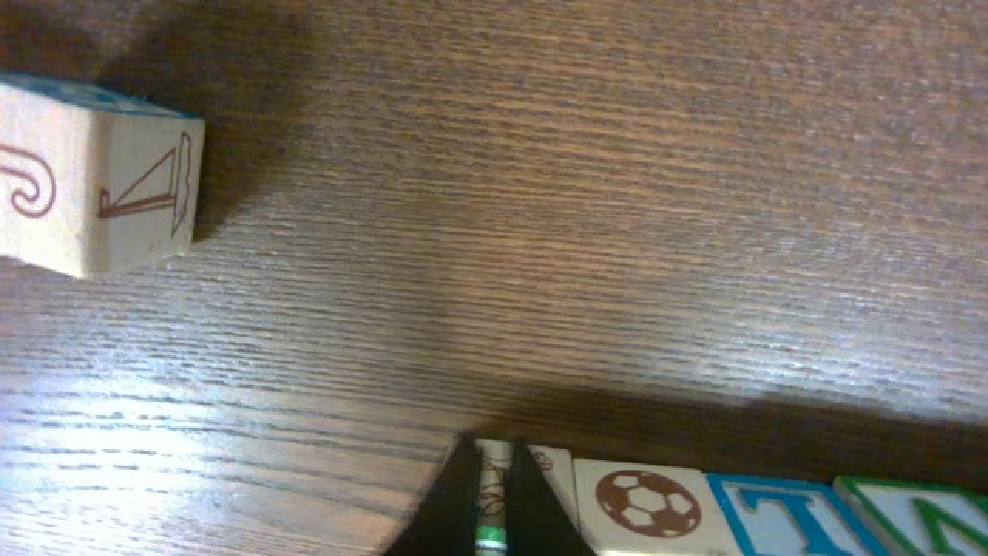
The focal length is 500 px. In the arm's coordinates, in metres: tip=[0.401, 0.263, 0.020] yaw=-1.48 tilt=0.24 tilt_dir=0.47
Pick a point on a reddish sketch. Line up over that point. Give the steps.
Reddish sketch: pixel (25, 167)
Where the gripper would land: (499, 399)
Gap right in the image ≈ -0.079 m
Gap up in the image ≈ 0.053 m
Image right, in the arm's axes = (cos(yaw), sin(yaw)) = (cos(-1.48), sin(-1.48)) = (0.091, -0.996)
Image up, in the arm's axes = (-sin(yaw), cos(yaw)) = (0.996, 0.091)
Move = gap right × image right + gap up × image up = -0.079 × (0.091, -0.996) + 0.053 × (0.996, 0.091) = (0.046, 0.084) m
Target = tip + move = (0.401, 0.263) + (0.046, 0.084) = (0.447, 0.347) m
Length of the move = √(0.046² + 0.084²) = 0.096 m
Lined up before moving (within 0.02 m)? 0.096 ≥ 0.02, so no
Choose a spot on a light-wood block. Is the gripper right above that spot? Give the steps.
Light-wood block: pixel (101, 152)
Where the gripper would land: (499, 399)
Gap right in the image ≈ -0.067 m
Gap up in the image ≈ 0.056 m
Image right, in the arm's axes = (cos(yaw), sin(yaw)) = (cos(-1.48), sin(-1.48)) = (0.091, -0.996)
Image up, in the arm's axes = (-sin(yaw), cos(yaw)) = (0.996, 0.091)
Move = gap right × image right + gap up × image up = -0.067 × (0.091, -0.996) + 0.056 × (0.996, 0.091) = (0.050, 0.072) m
Target = tip + move = (0.401, 0.263) + (0.050, 0.072) = (0.451, 0.335) m
Length of the move = √(0.050² + 0.072²) = 0.088 m
Lined up (within 0.02 m)? 0.088 ≥ 0.02, so no
